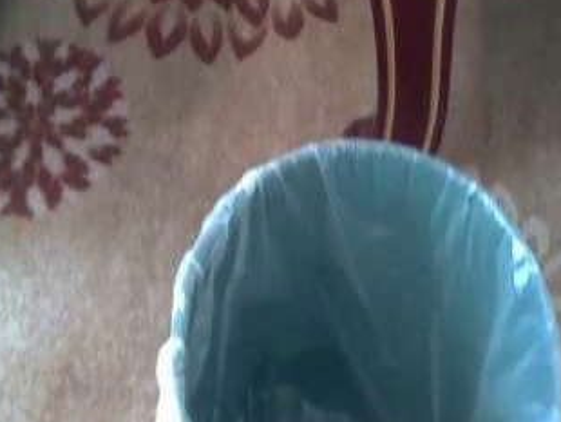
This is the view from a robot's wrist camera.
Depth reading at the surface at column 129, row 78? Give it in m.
~0.782 metres.
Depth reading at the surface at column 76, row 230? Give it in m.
~0.661 metres.
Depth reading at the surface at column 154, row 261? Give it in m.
~0.647 metres.
